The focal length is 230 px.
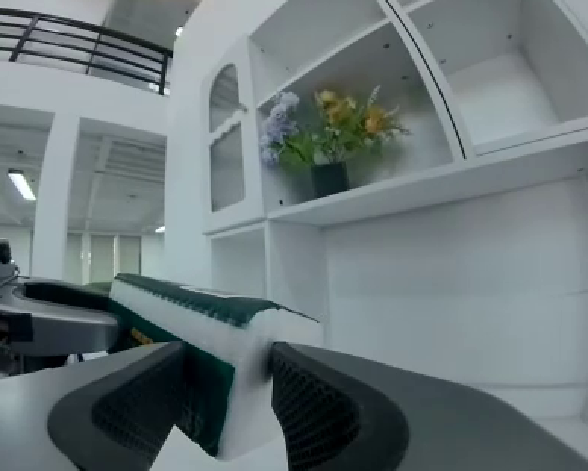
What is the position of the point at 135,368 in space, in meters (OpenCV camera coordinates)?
(-0.056, 0.052, 0.066)

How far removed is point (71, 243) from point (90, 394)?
22.135ft

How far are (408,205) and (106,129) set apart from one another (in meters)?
2.189

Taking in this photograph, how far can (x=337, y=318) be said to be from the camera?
682 millimetres

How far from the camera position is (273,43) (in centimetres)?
65.5

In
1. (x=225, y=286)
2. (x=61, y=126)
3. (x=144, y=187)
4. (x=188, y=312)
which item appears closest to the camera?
(x=188, y=312)

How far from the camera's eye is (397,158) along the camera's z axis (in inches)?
22.86

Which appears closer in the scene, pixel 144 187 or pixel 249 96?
pixel 249 96

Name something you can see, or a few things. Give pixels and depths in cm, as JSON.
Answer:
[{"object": "pack", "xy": [206, 362], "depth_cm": 9.6}]

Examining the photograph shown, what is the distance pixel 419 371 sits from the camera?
0.526 m

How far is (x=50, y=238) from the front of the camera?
96.6cm

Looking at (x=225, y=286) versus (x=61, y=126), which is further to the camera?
(x=61, y=126)

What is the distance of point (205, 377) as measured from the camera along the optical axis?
9.6 cm

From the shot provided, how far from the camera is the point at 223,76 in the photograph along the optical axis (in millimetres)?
689

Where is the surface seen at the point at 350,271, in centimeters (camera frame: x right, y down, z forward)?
(16.4, 10.3, 66.7)

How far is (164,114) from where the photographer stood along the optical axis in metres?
1.734

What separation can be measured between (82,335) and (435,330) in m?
0.653

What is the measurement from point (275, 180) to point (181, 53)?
230.5cm
